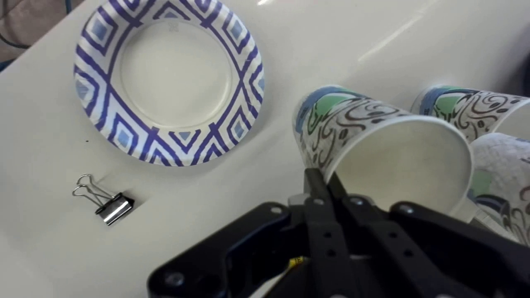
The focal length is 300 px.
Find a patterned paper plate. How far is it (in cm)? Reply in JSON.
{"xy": [168, 68], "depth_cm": 27.6}
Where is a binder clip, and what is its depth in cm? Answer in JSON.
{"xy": [118, 205], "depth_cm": 31.3}
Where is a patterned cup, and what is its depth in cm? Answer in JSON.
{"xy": [483, 112], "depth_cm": 27.7}
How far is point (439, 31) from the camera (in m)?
0.325
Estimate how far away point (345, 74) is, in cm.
32.0
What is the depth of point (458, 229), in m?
0.107
